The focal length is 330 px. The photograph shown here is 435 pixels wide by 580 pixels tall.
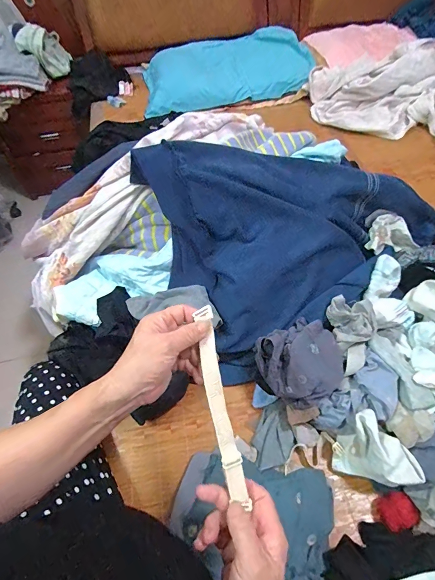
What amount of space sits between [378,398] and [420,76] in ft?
3.842

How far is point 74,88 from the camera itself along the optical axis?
131.9 cm

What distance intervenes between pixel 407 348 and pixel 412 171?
2.173 ft

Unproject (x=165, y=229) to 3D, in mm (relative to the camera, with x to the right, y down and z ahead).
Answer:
(-100, -118, 634)

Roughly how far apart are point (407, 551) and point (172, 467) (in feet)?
1.217

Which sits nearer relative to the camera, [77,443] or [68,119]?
[77,443]

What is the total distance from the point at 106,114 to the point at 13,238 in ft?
2.216

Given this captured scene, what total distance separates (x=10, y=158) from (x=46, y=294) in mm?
1190

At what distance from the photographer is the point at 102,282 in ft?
2.213

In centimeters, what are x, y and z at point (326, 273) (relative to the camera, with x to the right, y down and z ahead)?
(21.3, -3.2, 63.9)

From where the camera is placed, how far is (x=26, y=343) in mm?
1184

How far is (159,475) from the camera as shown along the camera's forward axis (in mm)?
571

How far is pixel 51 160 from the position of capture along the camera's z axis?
1.599m

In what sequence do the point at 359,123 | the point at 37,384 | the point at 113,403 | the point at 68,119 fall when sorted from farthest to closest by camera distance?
the point at 68,119, the point at 359,123, the point at 37,384, the point at 113,403

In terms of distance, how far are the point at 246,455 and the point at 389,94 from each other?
1264mm

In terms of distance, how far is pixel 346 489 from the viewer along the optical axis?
1.804 feet

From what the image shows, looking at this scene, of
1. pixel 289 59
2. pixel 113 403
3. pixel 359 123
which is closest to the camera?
pixel 113 403

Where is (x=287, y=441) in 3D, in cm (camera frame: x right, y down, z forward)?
(12.2, 26.4, 56.9)

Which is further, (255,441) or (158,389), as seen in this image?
(255,441)

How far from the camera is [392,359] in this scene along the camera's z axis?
567 mm

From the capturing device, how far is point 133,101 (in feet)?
4.356

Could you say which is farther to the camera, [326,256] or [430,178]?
[430,178]

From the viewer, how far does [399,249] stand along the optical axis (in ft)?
2.523
